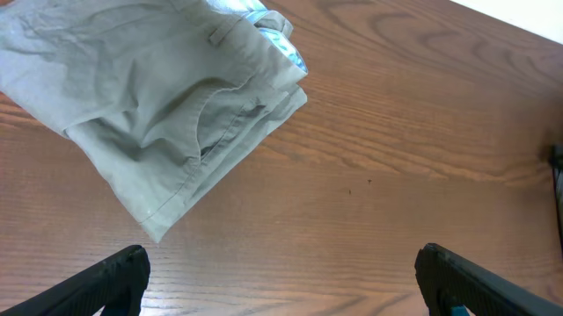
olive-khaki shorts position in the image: (166, 114)
